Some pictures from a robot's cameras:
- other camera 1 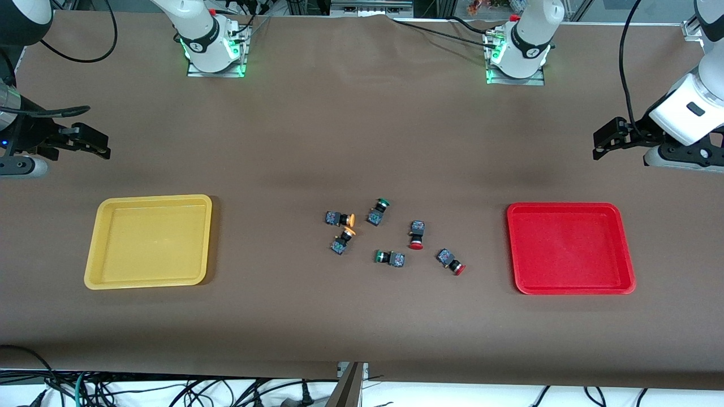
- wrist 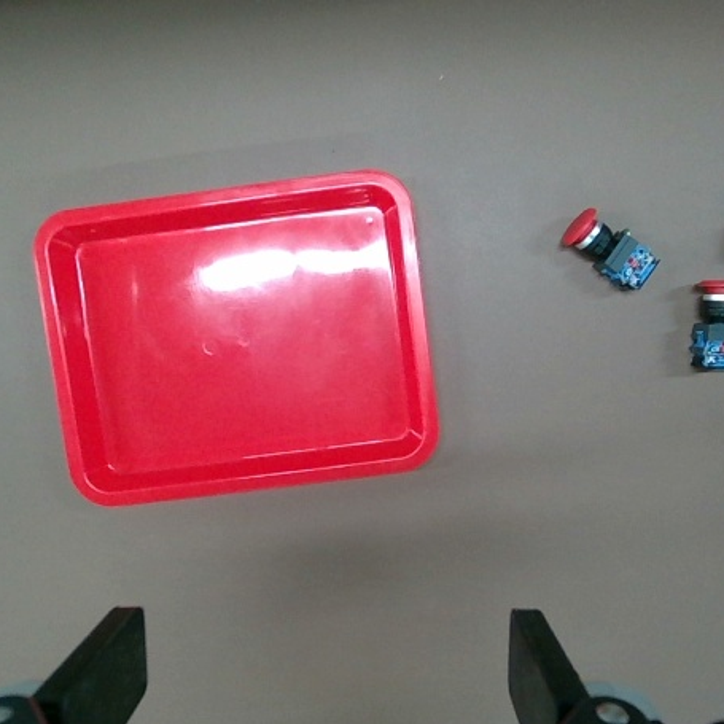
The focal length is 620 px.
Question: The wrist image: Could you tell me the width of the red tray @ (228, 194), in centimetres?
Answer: approx. 33.1 cm

